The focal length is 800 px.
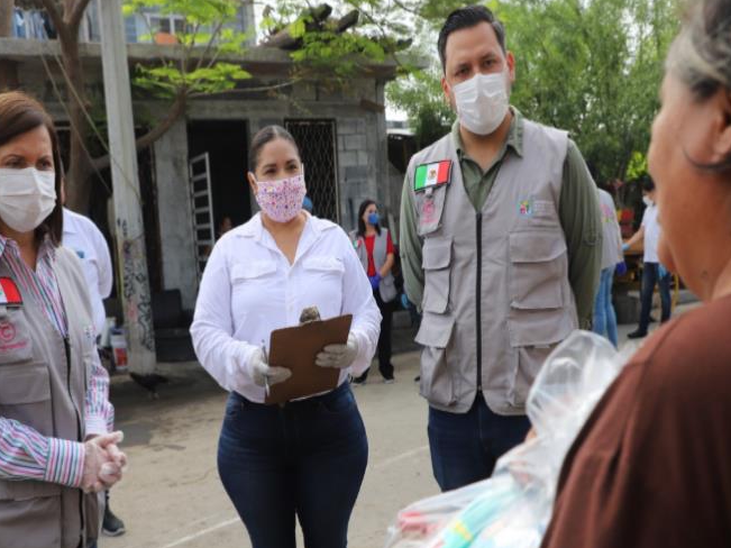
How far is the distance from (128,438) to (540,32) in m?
10.8

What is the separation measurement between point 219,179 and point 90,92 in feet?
13.0

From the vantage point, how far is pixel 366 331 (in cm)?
272

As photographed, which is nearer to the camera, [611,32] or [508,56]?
[508,56]

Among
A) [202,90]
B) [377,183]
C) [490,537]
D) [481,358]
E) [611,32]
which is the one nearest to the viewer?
[490,537]

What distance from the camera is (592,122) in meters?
13.5

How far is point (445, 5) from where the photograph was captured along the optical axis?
8761 millimetres

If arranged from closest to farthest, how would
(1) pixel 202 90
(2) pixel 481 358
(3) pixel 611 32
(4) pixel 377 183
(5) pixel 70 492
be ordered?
(5) pixel 70 492, (2) pixel 481 358, (1) pixel 202 90, (4) pixel 377 183, (3) pixel 611 32

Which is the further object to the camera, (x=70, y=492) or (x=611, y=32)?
(x=611, y=32)

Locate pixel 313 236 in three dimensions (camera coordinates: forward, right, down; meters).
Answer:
(2.80, -0.18, -0.13)

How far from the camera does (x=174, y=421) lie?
6814 millimetres

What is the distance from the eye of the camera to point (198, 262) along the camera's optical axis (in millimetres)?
10819

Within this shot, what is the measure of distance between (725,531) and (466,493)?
480 millimetres

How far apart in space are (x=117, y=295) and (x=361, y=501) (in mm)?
6762

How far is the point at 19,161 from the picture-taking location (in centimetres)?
213

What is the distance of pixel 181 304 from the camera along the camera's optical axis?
10.5 meters

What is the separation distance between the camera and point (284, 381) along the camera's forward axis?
245cm

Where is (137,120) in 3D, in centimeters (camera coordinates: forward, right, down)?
(988, -279, -188)

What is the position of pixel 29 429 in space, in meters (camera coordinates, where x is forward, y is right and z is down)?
(1.93, -0.81, 0.37)

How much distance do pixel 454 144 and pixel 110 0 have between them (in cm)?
619

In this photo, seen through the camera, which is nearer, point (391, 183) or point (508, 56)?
point (508, 56)

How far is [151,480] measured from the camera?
5.24m

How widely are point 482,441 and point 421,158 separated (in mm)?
959
